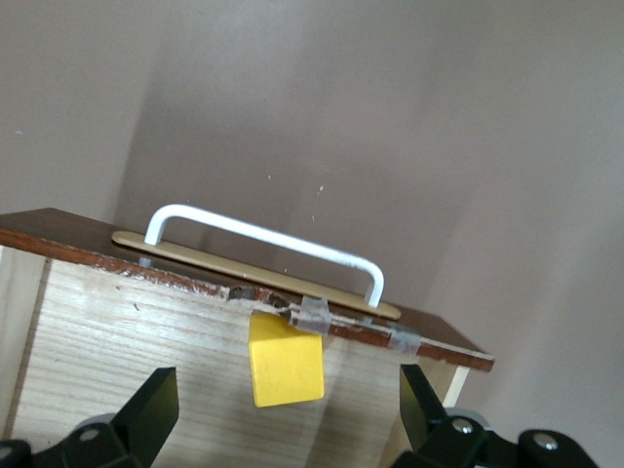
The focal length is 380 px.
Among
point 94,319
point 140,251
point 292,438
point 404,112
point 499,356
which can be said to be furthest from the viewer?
point 499,356

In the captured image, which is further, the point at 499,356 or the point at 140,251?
the point at 499,356

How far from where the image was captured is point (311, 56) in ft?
1.208

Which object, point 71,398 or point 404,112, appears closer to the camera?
point 71,398

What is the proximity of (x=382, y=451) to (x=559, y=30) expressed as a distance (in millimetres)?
456

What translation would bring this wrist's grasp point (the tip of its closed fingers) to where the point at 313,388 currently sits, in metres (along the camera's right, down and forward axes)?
(0.010, 0.046, 0.096)

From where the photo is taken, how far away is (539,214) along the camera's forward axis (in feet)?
1.436

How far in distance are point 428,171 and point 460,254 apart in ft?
0.351

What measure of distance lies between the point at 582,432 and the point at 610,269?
9.29 inches

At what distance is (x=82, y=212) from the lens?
0.374 metres

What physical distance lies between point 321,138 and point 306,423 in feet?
0.879

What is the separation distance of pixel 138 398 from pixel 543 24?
482 millimetres

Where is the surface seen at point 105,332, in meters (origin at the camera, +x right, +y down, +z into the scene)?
(-0.156, 0.073, 0.280)

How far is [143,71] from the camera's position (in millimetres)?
353

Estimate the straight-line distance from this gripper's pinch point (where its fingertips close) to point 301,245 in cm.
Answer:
10.8

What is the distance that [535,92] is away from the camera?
0.404 m

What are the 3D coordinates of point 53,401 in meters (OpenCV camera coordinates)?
(-0.197, 0.125, 0.282)

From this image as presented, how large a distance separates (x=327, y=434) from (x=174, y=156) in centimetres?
29.5

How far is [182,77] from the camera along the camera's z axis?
359mm

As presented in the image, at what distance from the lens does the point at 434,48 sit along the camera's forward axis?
381mm

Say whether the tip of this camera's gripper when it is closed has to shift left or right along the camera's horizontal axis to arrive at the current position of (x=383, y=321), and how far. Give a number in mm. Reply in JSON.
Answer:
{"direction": "right", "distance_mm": 58}

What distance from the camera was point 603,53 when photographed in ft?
1.322

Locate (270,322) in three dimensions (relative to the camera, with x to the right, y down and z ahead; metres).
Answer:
(-0.031, 0.062, 0.270)

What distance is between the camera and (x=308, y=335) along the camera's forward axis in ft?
0.825

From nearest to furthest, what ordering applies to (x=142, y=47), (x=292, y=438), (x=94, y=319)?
(x=94, y=319) < (x=292, y=438) < (x=142, y=47)

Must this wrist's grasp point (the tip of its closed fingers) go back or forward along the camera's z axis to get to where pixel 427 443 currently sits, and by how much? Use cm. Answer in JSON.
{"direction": "back", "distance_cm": 6.4}
